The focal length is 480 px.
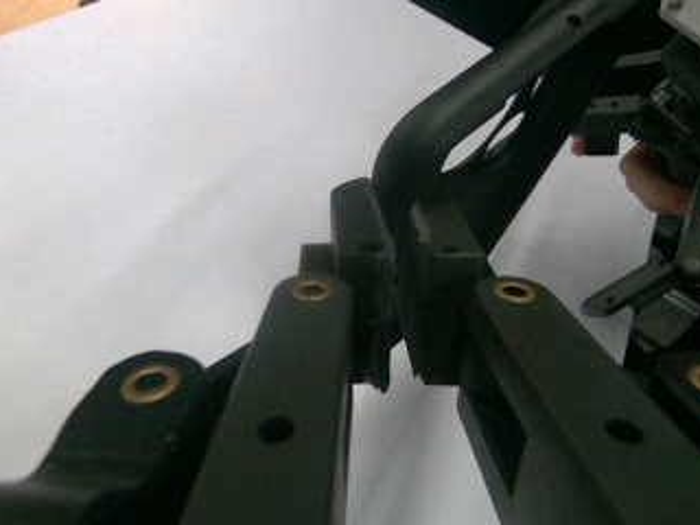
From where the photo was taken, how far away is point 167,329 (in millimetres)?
260

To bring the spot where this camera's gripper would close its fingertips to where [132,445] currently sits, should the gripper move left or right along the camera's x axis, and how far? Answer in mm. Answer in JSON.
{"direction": "left", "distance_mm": 31}

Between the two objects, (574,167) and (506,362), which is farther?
(574,167)

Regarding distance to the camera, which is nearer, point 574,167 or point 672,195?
point 672,195

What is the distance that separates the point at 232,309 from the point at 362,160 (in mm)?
163

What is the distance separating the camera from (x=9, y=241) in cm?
26.5

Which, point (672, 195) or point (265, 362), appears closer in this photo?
point (265, 362)

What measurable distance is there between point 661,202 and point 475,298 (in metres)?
0.22

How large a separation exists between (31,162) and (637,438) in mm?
347

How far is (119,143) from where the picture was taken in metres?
0.32

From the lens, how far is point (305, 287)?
8.3 cm

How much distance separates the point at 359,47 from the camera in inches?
18.14

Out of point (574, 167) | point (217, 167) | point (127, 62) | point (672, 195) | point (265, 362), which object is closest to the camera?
point (265, 362)

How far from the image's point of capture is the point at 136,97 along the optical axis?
0.35 m

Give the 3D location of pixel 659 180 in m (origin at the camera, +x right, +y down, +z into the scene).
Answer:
(0.162, -0.043, 0.244)

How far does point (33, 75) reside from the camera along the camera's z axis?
1.111 ft

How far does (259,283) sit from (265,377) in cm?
23.1

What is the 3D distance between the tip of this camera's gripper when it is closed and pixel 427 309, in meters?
0.03

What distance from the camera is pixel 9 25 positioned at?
1.287 feet

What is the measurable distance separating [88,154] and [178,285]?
0.384ft

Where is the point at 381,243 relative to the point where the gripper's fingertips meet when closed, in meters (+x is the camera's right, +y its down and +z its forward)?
(0.000, 0.001, -0.018)

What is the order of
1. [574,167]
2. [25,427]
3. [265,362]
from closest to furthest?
[265,362]
[25,427]
[574,167]

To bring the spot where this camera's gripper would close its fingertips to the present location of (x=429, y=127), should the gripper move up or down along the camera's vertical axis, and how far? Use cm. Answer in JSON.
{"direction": "up", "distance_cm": 2.4}

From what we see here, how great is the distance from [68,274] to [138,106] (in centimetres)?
14.7

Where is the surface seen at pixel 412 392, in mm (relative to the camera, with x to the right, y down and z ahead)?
(36, 75, 274)

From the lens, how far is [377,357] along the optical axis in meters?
0.09

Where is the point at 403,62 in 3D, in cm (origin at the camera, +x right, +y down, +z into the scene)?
(5.3, -19.6, 46.3)
